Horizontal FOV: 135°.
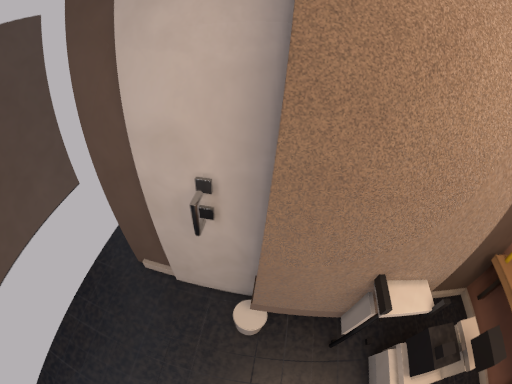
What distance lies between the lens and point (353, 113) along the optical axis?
489 mm

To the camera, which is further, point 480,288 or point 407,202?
point 480,288

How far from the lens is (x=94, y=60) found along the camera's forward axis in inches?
28.07

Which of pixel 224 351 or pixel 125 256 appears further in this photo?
pixel 125 256

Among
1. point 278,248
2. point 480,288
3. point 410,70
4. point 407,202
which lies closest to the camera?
point 410,70

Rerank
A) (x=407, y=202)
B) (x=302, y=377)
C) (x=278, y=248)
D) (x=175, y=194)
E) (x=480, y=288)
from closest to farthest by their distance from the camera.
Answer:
(x=407, y=202) < (x=278, y=248) < (x=175, y=194) < (x=302, y=377) < (x=480, y=288)

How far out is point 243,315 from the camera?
4.498 ft

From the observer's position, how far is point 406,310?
796mm

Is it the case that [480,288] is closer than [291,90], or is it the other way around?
[291,90]

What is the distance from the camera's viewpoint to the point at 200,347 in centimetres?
131.3

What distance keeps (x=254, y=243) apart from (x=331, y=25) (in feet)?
3.65

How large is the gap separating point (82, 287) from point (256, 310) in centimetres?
167.8

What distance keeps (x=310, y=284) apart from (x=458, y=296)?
2.33m

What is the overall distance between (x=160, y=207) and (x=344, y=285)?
3.617ft

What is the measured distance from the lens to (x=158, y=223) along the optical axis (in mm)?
1265

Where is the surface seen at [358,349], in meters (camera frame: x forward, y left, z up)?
(1.316, -0.842, -1.294)

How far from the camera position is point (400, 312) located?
792mm

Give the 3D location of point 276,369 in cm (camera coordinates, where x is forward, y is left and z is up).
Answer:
(122.1, -15.1, -130.6)

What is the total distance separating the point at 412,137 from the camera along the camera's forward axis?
1.608 feet

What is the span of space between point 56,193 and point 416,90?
372.4 centimetres

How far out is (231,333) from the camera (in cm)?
143.4

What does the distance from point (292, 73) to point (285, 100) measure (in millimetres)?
71

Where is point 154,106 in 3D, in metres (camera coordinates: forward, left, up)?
(0.785, 0.421, 0.354)
